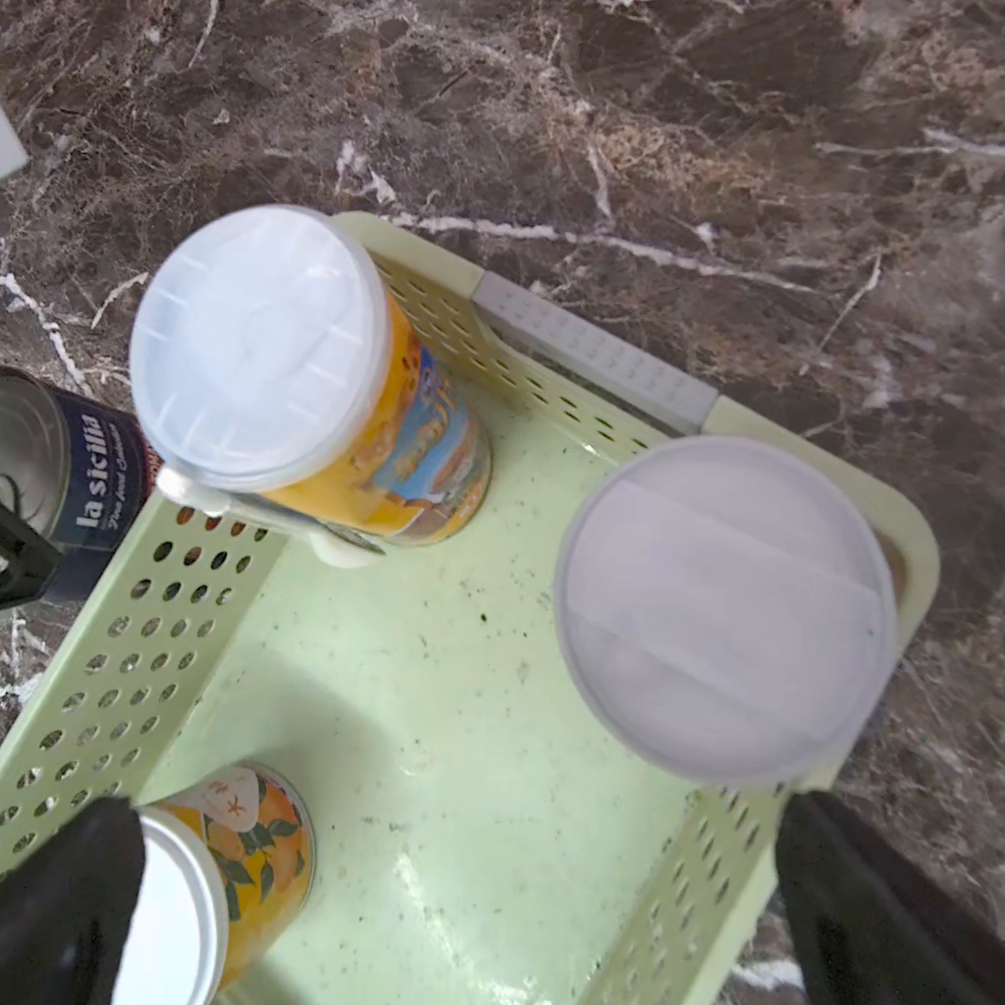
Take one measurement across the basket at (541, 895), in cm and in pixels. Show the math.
Physical size ≈ 21.3 cm
Edge pixels: (107, 570), (752, 932)
Apparent size = √((752 - 107)² + (932 - 570)²) = 740 px
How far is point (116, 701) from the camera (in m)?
0.258
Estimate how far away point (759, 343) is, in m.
0.265
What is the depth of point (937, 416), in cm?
24.2
